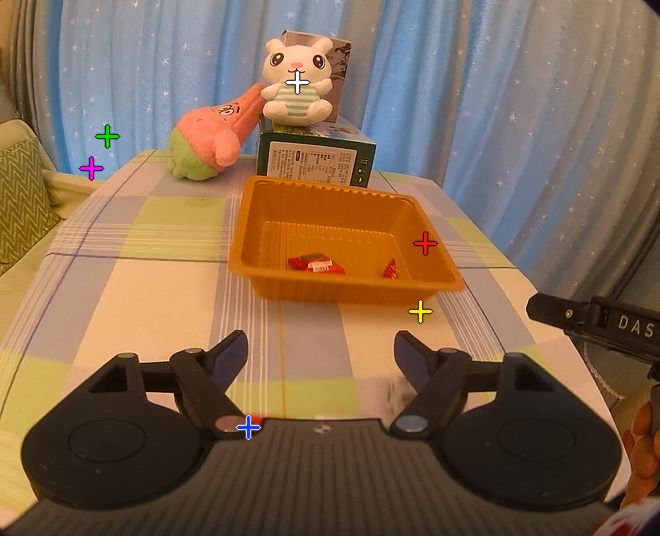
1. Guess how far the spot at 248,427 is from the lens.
5.9 centimeters
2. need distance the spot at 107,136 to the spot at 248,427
125.5 centimeters
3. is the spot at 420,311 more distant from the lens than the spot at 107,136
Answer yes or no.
no
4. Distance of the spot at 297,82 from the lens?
46.1 centimeters
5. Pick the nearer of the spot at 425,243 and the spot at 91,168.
the spot at 425,243
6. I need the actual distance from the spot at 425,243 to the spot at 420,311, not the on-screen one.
9.9 centimeters
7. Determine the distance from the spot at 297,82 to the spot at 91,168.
103.5 centimeters
